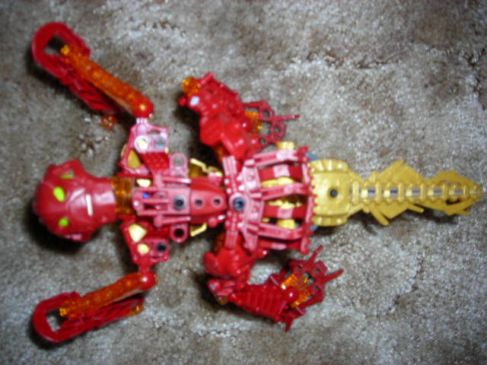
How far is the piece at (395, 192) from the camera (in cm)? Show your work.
Endpoints: (314, 192), (481, 192)
Real size ≈ 7.9 cm
Size in the image = 481 − 314 = 167 px
Focal length ≈ 530 px
Distance from the camera = focal length × real size / size in the image = 530 × 7.9 / 167 = 25.1 cm
